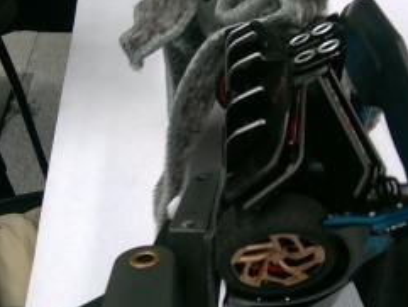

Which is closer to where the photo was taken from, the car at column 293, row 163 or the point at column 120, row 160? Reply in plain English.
The car at column 293, row 163 is nearer the lens.
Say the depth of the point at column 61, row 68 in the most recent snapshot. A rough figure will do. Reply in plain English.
Depth: 146 cm.
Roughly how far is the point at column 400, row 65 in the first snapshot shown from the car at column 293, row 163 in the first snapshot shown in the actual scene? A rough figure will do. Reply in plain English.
About 3 cm apart.
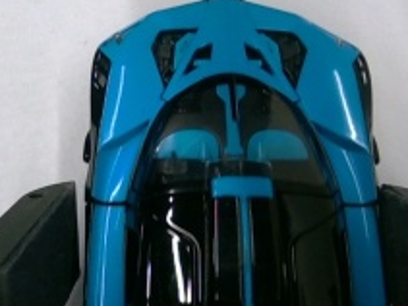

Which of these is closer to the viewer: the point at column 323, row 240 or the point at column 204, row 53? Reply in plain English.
It looks like the point at column 323, row 240 is nearer.
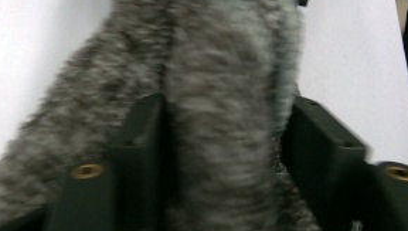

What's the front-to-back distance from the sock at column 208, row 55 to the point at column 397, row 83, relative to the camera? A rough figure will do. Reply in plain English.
Approximately 8 cm.
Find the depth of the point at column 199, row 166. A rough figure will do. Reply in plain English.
Roughly 9 cm.
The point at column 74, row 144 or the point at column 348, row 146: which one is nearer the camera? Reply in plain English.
The closer one is the point at column 348, row 146.
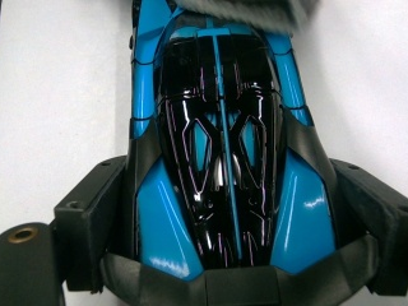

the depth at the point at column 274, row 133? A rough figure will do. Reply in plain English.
The point at column 274, row 133 sits about 8 cm away.
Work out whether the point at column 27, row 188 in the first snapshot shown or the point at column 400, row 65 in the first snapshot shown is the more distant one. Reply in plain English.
The point at column 27, row 188 in the first snapshot shown is further.
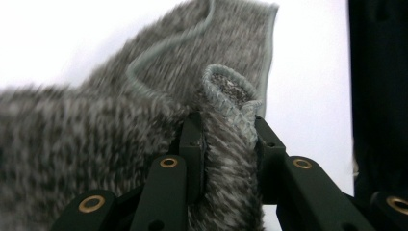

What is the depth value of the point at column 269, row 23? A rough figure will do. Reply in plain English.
Its depth is about 14 cm.
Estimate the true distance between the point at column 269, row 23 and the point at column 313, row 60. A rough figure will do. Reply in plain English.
Best guess: 4 cm.
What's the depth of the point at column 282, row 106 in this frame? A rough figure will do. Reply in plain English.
The point at column 282, row 106 sits about 13 cm away.
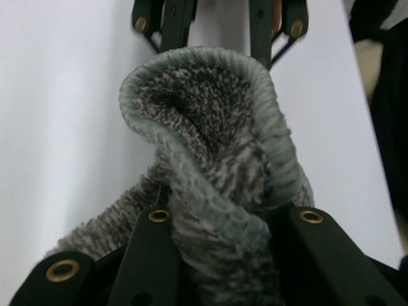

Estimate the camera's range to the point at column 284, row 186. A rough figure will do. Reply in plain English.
It's 8 cm away.
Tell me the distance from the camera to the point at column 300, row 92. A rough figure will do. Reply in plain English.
Close to 20 cm.
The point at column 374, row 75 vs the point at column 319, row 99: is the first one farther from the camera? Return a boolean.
true
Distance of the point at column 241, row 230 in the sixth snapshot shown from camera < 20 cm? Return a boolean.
true
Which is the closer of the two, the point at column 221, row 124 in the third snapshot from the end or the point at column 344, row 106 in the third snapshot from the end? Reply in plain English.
I'd say the point at column 221, row 124 in the third snapshot from the end.
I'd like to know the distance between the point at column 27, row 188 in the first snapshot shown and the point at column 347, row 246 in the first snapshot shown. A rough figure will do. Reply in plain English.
It's about 116 cm.
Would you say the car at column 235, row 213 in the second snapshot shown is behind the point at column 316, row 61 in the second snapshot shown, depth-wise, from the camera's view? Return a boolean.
false
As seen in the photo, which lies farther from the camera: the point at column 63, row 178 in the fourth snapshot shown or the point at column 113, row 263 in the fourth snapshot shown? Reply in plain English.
It would be the point at column 63, row 178 in the fourth snapshot shown.
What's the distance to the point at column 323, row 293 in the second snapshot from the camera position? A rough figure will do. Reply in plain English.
Somewhere near 7 cm.
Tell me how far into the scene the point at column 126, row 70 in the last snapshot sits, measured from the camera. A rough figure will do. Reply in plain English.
About 21 cm.
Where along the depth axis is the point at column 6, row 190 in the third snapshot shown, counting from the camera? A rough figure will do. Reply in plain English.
The depth is 10 cm.
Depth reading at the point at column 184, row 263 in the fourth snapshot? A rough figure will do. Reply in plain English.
The camera is 7 cm from the point at column 184, row 263 in the fourth snapshot.
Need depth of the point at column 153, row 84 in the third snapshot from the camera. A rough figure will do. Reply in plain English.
It's roughly 10 cm from the lens.
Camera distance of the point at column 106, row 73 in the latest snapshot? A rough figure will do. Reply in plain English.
It's about 21 cm away.
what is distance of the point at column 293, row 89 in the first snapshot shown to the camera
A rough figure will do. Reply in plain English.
I'd say 8 cm.
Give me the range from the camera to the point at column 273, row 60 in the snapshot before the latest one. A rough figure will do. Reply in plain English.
About 14 cm from the camera.
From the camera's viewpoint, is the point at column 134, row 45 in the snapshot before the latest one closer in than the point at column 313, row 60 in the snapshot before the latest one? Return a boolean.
true
